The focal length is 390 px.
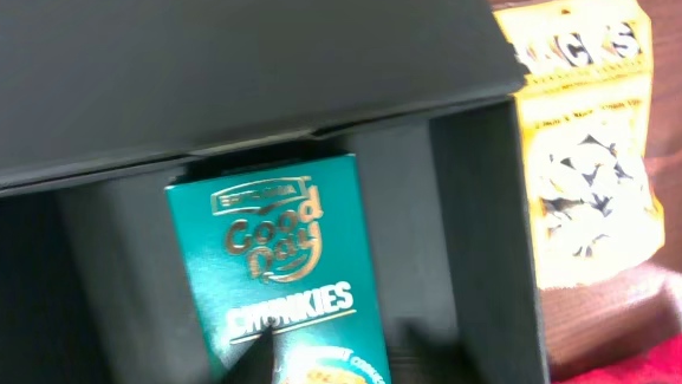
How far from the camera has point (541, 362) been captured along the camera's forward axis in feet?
0.505

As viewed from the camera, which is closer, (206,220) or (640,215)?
(206,220)

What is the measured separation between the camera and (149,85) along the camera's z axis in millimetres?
121

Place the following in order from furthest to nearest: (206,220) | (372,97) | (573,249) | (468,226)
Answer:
(573,249) → (468,226) → (206,220) → (372,97)

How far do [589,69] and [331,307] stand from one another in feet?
0.615

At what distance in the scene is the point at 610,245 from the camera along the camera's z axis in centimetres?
22.5

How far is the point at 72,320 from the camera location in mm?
172

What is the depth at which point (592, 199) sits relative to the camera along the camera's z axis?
21.6cm

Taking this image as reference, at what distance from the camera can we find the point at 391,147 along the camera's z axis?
0.695 ft

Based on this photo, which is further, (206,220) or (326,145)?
(326,145)

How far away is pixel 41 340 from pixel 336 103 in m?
0.148

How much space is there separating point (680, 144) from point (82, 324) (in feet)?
1.203

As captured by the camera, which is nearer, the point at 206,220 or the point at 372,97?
the point at 372,97

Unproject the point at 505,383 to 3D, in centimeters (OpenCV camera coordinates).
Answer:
(8.1, 9.4, 18.7)

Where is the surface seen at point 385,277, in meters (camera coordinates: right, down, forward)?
(0.025, 0.048, 0.218)

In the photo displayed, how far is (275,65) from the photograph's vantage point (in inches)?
5.06

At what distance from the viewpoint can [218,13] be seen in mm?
134

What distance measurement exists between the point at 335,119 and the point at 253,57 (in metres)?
0.035

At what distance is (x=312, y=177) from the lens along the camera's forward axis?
0.161 metres

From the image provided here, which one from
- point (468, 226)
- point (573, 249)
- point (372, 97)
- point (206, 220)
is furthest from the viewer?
point (573, 249)

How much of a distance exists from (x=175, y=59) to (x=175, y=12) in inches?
0.79

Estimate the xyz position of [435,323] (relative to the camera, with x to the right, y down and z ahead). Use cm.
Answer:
(5.6, 7.8, 22.7)

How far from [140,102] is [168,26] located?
30mm
